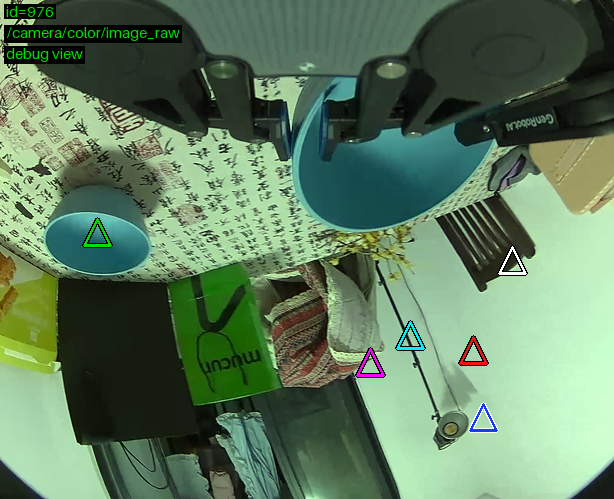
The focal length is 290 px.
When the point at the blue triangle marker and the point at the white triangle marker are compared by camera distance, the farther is the point at the blue triangle marker.
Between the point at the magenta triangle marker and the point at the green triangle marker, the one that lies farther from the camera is the point at the magenta triangle marker.
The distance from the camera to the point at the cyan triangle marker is 159.1 cm.
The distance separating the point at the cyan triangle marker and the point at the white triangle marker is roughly 94.0 cm.
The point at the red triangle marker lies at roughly 126.1 cm from the camera.
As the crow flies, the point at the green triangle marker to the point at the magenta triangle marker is 174.6 cm.
